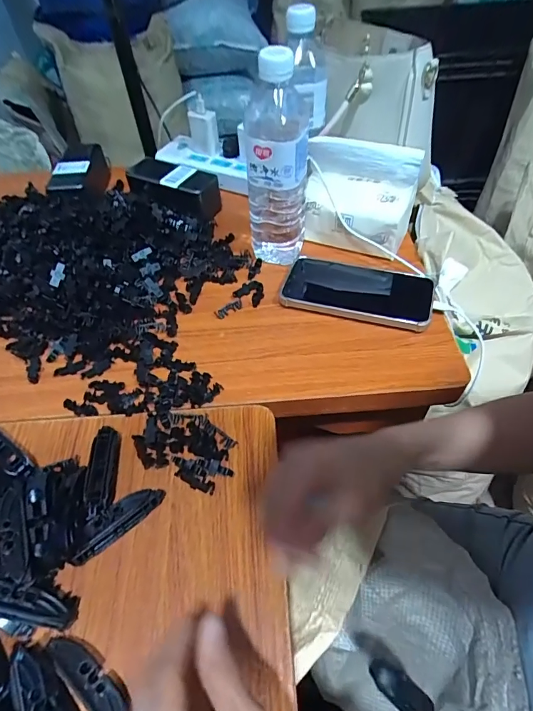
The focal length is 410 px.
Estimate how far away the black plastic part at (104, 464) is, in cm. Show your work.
Edge pixels: (103, 427), (92, 512)
True size ≈ 7.4 cm
Apparent size = √((103 - 92)² + (512 - 427)²) = 86 px
Distance from the camera = focal length × true size / apparent size = 410 × 7.4 / 86 = 35.3 cm
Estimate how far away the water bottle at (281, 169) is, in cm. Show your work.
Edge pixels: (279, 45), (270, 263)
True size ≈ 23.8 cm
Apparent size = √((279 - 270)² + (263 - 45)²) = 218 px
Distance from the camera = focal length × true size / apparent size = 410 × 23.8 / 218 = 44.8 cm
